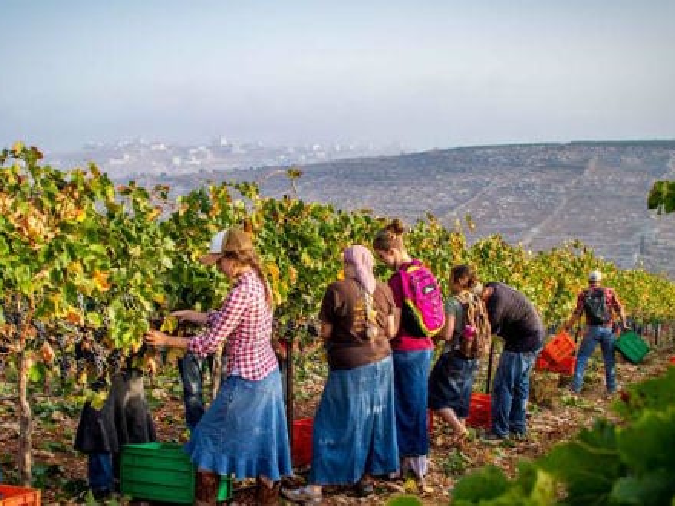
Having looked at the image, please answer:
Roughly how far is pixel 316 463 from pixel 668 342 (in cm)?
2869

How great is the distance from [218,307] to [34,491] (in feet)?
9.24

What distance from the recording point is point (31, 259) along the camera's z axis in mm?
4857

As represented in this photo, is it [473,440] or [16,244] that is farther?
[473,440]

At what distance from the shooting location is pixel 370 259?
6141mm

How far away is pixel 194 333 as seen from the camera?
6.93 metres

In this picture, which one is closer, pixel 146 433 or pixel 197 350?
pixel 197 350

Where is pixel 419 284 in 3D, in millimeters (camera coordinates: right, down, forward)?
(668, 256, 6809)

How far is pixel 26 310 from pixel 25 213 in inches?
24.7

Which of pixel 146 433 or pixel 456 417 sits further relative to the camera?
pixel 456 417

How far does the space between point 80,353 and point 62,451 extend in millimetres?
2679

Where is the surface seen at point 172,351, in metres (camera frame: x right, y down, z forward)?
(-1.20, 0.72, 6.03)

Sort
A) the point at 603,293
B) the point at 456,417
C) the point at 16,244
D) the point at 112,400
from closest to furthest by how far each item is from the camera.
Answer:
the point at 16,244 < the point at 112,400 < the point at 456,417 < the point at 603,293

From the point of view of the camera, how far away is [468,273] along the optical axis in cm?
799

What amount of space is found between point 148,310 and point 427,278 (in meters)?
2.35

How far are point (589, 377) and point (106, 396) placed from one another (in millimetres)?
11288

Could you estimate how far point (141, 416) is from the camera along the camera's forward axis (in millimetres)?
6086

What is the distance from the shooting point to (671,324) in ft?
129

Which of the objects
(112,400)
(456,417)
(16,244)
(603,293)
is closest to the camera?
(16,244)

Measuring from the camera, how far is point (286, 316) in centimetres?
828

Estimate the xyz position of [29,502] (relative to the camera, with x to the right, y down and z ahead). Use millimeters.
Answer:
(-1656, 1342, 4447)

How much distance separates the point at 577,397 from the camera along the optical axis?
12.4 m

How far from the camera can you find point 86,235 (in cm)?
529
